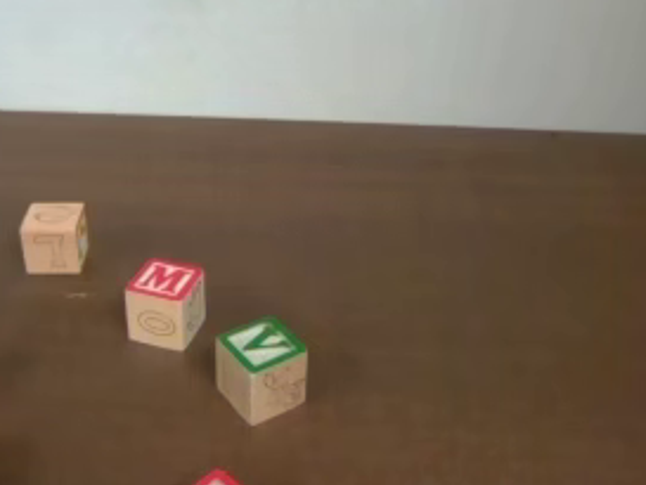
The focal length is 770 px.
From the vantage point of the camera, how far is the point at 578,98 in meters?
0.627

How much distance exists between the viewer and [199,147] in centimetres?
57.5

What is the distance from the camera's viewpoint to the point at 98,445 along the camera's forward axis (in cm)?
32.1

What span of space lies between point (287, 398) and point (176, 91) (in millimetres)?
346

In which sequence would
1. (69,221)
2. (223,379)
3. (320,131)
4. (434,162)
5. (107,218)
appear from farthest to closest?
(320,131) > (434,162) > (107,218) > (69,221) > (223,379)

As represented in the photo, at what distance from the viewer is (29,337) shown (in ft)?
1.238

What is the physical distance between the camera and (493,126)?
0.637 m

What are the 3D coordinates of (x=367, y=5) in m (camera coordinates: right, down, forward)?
(0.033, -0.180, 0.580)

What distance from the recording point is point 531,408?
0.360 meters

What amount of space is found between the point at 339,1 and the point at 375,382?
326mm

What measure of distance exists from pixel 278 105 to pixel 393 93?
0.307 ft

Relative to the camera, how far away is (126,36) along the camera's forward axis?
0.585 m

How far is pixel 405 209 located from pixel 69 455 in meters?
0.275

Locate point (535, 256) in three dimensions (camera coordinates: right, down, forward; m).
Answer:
(0.126, 0.008, 0.470)

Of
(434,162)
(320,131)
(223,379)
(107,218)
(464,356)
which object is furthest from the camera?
(320,131)

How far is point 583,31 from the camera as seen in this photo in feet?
1.964

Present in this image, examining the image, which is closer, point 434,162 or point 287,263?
point 287,263

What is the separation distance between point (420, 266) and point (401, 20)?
226 mm

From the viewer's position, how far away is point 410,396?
360 millimetres

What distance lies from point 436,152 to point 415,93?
0.200 ft

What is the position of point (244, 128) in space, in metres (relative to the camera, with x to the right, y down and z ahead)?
(-0.063, -0.090, 0.605)

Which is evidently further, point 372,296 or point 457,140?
point 457,140

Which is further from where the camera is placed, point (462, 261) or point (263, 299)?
point (462, 261)
